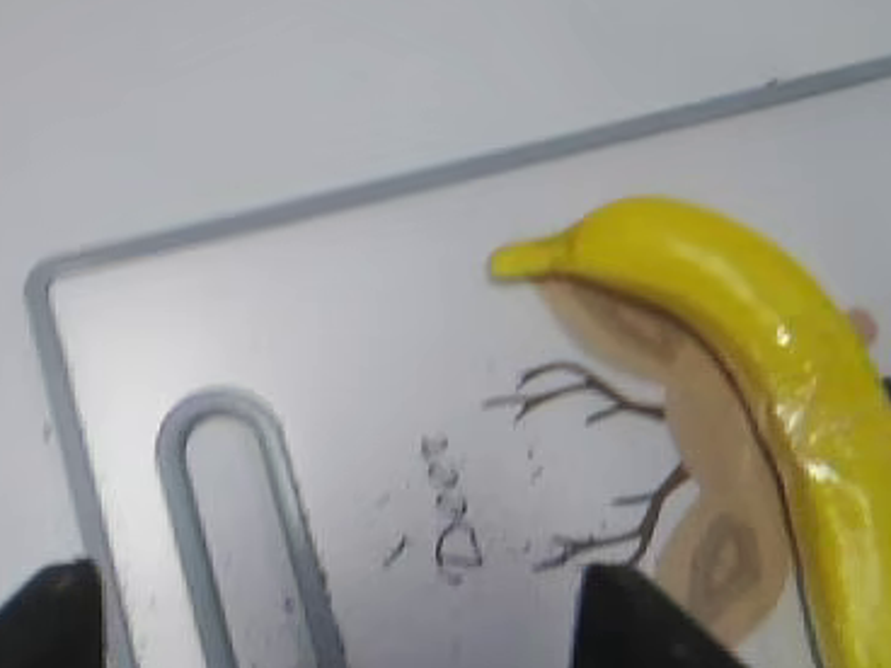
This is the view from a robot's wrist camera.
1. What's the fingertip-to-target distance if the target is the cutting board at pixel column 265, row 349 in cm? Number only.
26.3
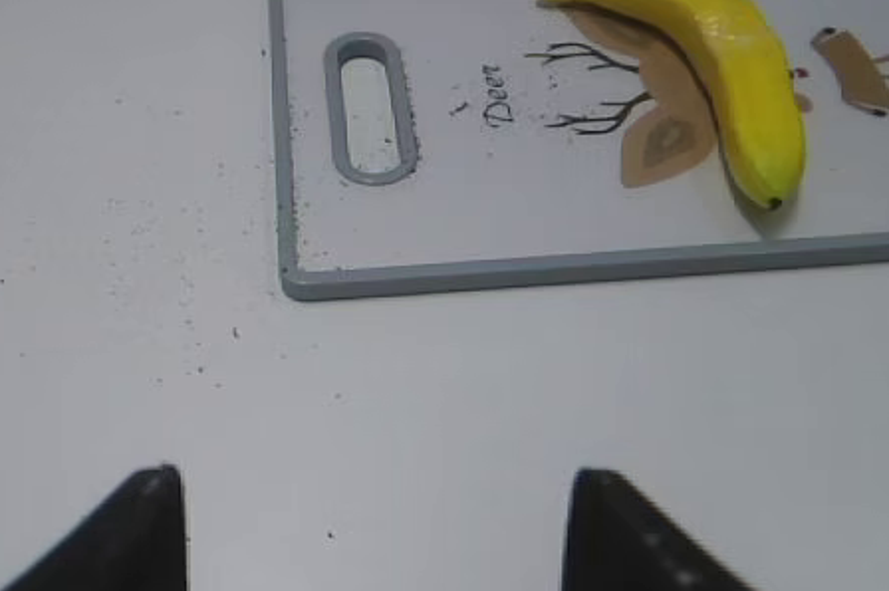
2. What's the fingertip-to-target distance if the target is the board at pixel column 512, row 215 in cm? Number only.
33.7
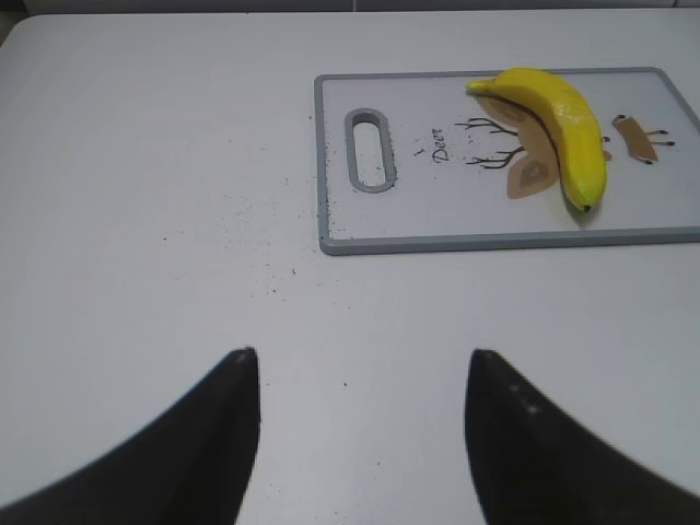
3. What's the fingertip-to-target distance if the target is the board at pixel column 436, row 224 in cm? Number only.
32.7
